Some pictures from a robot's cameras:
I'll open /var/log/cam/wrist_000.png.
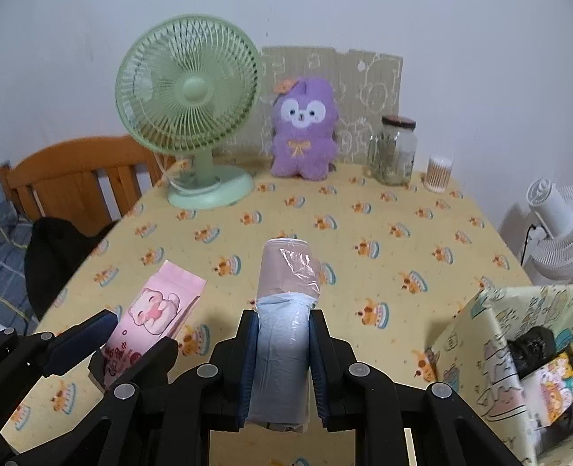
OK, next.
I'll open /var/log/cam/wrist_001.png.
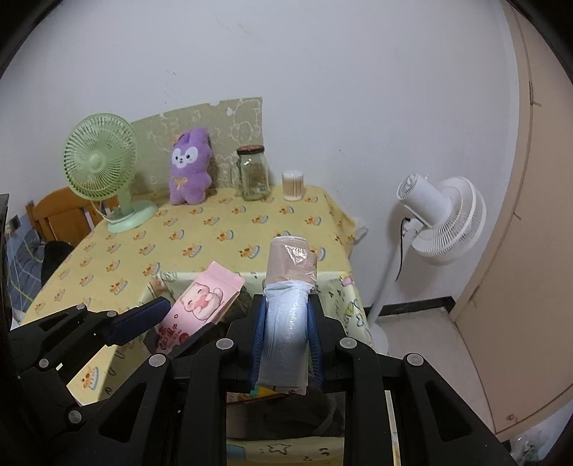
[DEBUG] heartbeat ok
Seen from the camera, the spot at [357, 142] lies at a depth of 23.0 in.
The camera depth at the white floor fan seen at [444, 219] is 19.3 in.
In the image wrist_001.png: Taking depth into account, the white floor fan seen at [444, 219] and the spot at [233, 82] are 27.5 in apart.
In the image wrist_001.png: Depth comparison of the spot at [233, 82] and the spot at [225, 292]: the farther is the spot at [233, 82].
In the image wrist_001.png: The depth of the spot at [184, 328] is 5.3 in.
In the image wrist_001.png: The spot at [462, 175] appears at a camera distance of 23.8 in.
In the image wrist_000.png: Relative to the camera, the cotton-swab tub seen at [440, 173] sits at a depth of 19.6 in.
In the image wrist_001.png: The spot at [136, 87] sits 17.6 in from the camera.
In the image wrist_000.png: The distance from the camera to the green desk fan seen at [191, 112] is 12.9 in.
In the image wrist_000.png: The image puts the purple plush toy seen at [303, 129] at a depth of 19.8 in.
